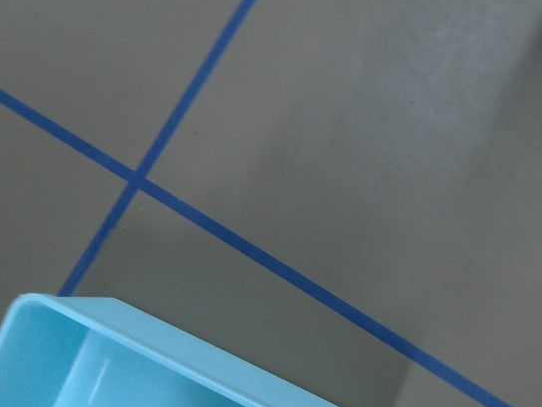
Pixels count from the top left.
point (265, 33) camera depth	373 mm.
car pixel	No car in this image.
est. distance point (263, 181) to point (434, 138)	137 mm.
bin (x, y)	(153, 382)
